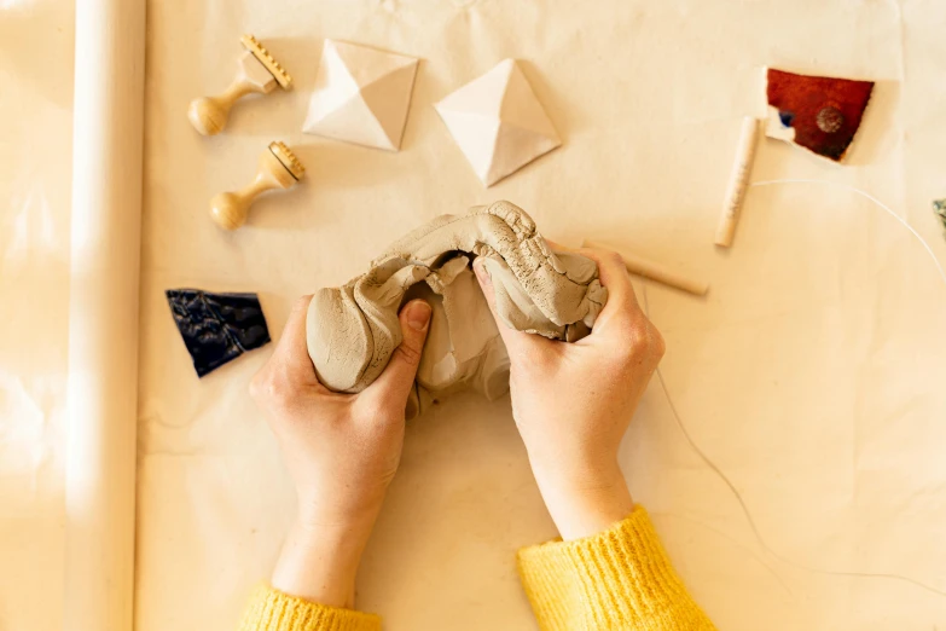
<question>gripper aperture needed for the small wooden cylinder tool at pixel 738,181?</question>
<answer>Somewhere near 1.3 centimeters.</answer>
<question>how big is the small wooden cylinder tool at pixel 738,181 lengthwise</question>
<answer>Looks like 9.0 centimeters.</answer>
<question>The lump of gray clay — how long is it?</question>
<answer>17.6 centimeters.</answer>
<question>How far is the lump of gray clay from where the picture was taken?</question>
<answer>Depth: 52.9 centimeters.</answer>
